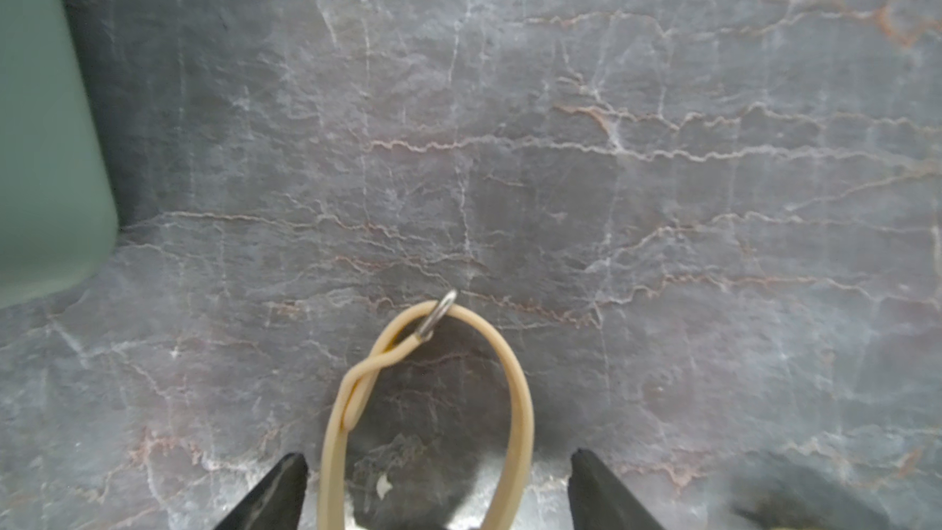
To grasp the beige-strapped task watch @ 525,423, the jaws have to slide right.
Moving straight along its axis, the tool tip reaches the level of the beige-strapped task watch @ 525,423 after 0.4 in.
